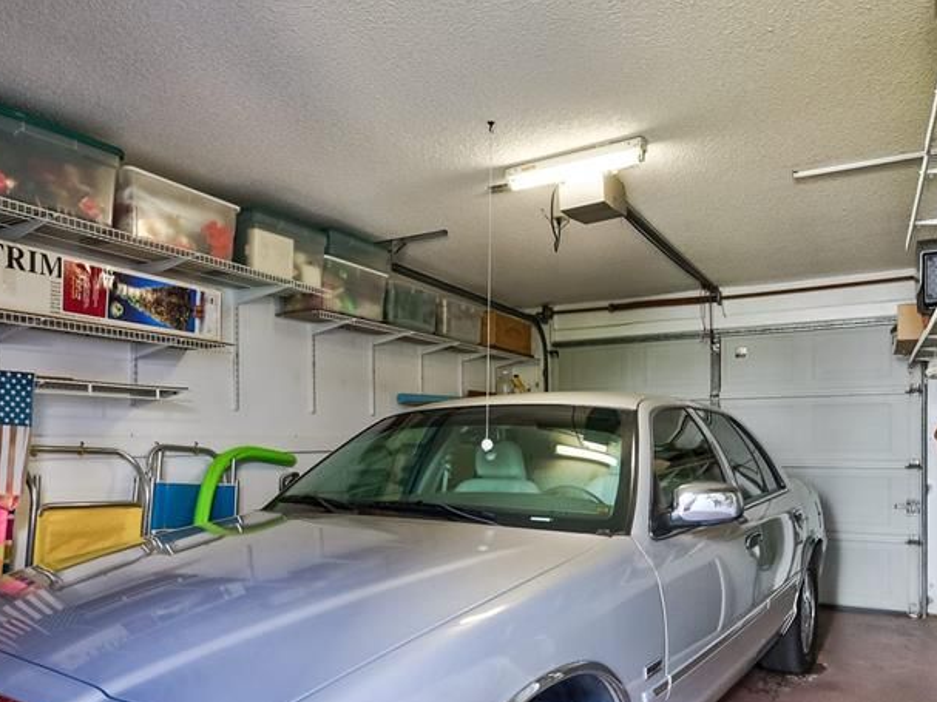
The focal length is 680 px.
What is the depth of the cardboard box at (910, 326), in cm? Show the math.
Edge pixels: (913, 302), (906, 355)
Physical size ~ 35.2 cm
Size in the image = sqrt((913 - 906)**2 + (355 - 302)**2) = 53 px
Distance = focal length * physical size / size in the image = 680 * 35.2 / 53 = 451.6 cm
